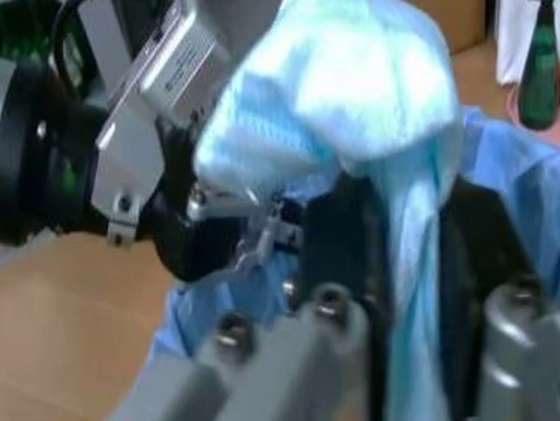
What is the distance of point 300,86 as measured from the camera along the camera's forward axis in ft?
0.363

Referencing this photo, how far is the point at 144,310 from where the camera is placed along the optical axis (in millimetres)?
807

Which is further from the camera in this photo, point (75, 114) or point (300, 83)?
point (75, 114)

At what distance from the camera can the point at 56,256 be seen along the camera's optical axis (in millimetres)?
948

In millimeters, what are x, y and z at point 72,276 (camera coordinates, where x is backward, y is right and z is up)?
(-900, -357, -85)

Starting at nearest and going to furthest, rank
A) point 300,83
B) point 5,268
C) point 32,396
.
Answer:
point 300,83 → point 32,396 → point 5,268

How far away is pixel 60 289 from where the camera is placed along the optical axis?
0.885 meters

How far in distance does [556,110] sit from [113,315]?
2.721ft

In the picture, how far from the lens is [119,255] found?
916 millimetres

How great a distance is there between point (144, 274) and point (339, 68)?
31.42 inches

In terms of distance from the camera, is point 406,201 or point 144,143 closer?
point 406,201

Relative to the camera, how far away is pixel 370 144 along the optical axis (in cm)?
10.7

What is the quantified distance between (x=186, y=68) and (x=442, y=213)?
136 millimetres

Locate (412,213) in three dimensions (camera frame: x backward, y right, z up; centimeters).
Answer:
(-11.1, 3.1, -0.1)

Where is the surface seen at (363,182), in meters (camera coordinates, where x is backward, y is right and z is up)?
(-0.119, 0.021, 0.005)

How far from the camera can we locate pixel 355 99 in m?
0.106

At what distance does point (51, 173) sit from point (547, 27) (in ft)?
2.751

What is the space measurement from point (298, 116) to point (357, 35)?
0.063ft

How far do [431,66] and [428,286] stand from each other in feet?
0.125

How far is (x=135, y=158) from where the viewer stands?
215 mm

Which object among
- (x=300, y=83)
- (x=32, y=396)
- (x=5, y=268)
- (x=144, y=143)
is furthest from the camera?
(x=5, y=268)

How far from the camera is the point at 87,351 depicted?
78.4 cm
